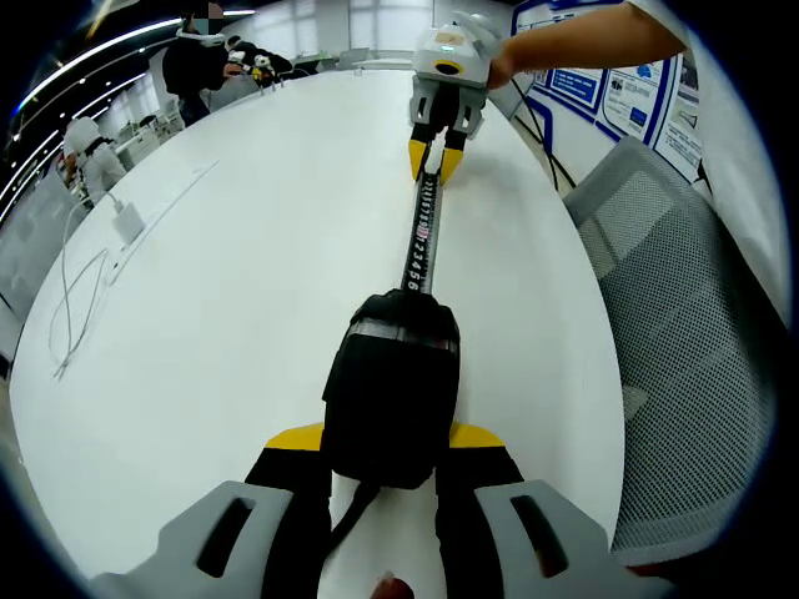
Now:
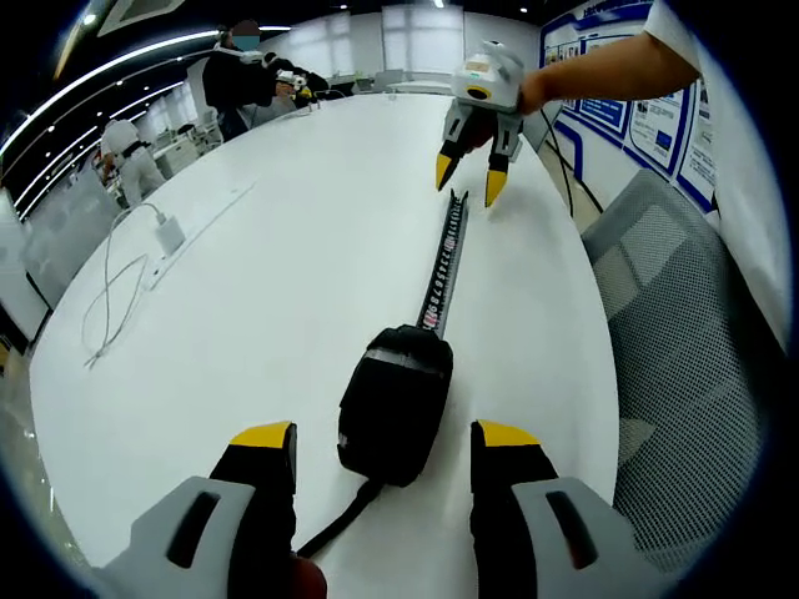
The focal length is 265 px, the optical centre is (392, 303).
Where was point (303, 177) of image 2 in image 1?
[267, 153]
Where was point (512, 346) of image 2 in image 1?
[500, 316]
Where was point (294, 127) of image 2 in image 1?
[256, 107]
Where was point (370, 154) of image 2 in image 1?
[336, 127]
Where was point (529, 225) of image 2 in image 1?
[506, 194]
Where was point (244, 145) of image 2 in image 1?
[205, 127]
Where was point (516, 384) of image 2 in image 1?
[508, 356]
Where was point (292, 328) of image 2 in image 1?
[260, 310]
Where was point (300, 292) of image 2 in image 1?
[266, 270]
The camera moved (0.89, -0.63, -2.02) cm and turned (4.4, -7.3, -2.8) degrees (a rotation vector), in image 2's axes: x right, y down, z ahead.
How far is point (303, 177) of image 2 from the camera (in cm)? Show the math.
In image 1: (267, 153)
Lens distortion: too large to triangulate
Depth ≈ 42.9 cm
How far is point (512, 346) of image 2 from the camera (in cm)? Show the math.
In image 1: (500, 316)
Lens distortion: too large to triangulate
Depth ≈ 20.6 cm
